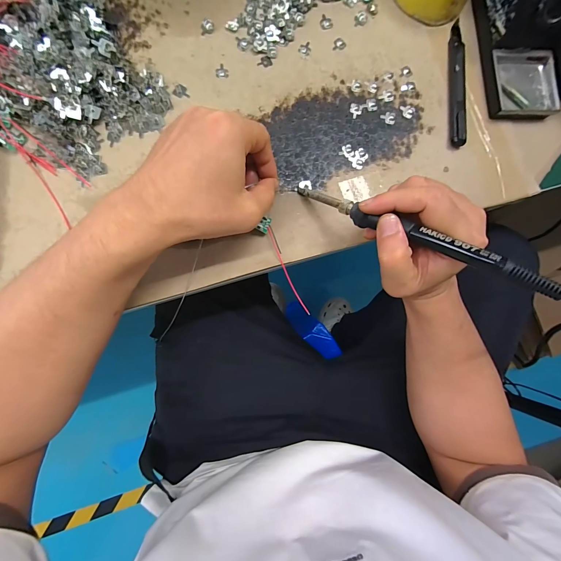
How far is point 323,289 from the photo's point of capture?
0.95 metres

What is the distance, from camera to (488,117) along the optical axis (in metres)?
0.30

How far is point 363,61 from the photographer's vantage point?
0.981ft

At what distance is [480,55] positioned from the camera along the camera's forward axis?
310 millimetres

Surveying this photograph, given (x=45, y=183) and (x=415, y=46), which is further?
(x=415, y=46)

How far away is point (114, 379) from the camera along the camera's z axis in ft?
3.31

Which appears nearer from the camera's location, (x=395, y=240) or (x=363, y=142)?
(x=395, y=240)

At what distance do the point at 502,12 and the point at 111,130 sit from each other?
43.9cm

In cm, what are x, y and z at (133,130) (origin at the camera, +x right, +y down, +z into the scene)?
(-13.9, -14.2, 27.1)

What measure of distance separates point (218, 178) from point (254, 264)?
9.3 centimetres

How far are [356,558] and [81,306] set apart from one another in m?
0.27

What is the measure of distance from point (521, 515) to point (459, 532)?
5.7cm

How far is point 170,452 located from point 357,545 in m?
0.26

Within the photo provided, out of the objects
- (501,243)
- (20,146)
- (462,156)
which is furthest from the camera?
(501,243)

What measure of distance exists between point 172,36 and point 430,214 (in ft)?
0.99

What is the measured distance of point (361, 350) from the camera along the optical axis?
0.43 m

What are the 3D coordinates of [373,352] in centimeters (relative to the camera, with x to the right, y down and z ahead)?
(13.4, 10.5, 41.3)

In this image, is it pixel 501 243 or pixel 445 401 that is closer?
pixel 445 401

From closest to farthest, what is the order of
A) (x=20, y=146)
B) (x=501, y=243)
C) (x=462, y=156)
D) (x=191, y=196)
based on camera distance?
(x=191, y=196) < (x=20, y=146) < (x=462, y=156) < (x=501, y=243)

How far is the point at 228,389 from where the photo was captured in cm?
36.8

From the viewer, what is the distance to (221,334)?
37.3 cm

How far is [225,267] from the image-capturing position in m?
0.27

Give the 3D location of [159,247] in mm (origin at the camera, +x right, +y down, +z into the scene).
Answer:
(-84, -23, 198)
